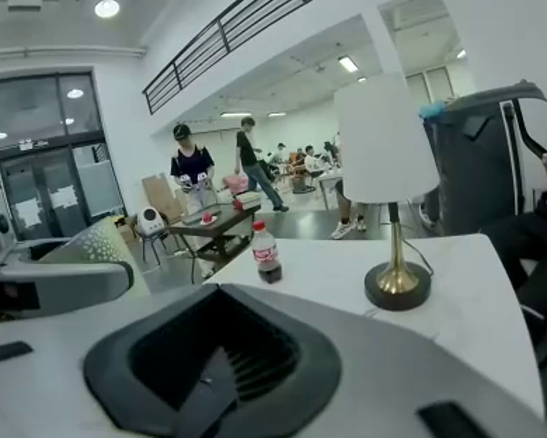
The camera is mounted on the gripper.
Depth to pixel <309, 104>, please.

Pixel <309, 104> sits about 18.7 ft away.

Farther one, pixel <345, 45> or pixel <105, 162>?

Pixel <105, 162>.

Estimate how far from the lens pixel <103, 63> is.

Approximately 10.6 ft.

How far away from the viewer does pixel <240, 197> sit?

Looks like 5.7 ft.

